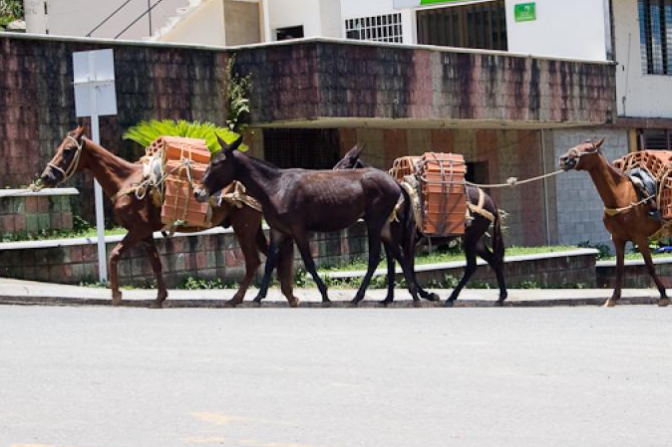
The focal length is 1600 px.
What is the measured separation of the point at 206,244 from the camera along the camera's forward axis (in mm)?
24416

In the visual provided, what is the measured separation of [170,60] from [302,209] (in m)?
8.64

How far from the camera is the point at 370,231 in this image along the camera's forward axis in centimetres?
2096

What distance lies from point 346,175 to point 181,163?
215 centimetres

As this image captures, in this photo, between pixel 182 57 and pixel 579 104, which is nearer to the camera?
pixel 182 57

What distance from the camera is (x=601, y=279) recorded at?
108 feet

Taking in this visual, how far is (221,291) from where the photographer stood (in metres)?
23.6

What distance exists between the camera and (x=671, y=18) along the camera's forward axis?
133ft

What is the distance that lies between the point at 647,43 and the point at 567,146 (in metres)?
3.54

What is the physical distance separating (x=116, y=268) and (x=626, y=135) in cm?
2100

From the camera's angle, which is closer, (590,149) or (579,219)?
(590,149)

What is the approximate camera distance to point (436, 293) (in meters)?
24.2

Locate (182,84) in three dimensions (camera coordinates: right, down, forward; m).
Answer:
(-2.72, -2.48, 28.38)

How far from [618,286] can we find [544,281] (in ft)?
30.5

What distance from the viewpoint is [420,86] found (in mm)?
31430

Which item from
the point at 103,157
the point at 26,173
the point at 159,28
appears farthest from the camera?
the point at 159,28

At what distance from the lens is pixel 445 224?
21.6 meters

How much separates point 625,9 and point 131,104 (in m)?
15.3

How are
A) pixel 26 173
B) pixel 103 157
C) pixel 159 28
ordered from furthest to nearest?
pixel 159 28, pixel 26 173, pixel 103 157

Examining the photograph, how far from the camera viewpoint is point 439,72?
31.9 metres

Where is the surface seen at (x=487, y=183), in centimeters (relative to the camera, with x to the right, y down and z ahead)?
(345, -91, 3648)

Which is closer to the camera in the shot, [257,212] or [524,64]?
[257,212]

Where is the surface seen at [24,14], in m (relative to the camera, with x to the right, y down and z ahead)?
(-9.51, -6.39, 48.67)
